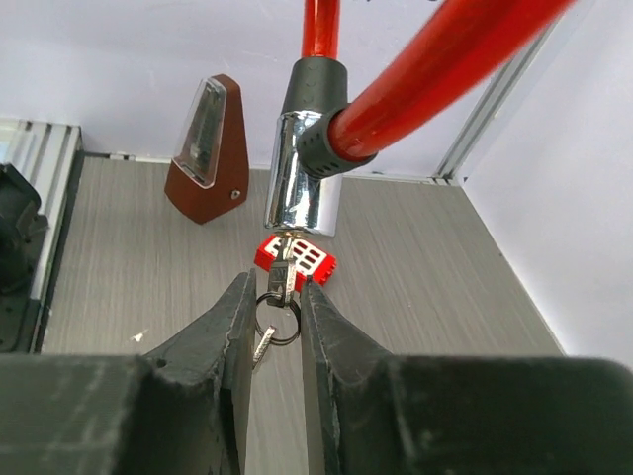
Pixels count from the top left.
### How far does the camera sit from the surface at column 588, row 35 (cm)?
about 66.5 cm

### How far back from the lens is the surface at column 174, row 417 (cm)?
about 4.7 cm

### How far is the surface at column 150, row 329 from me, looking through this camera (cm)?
about 49.8 cm

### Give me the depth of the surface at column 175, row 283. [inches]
about 21.6 in

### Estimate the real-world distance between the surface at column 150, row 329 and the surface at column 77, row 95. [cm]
about 41.4 cm

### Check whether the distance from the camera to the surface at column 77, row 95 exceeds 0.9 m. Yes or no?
no

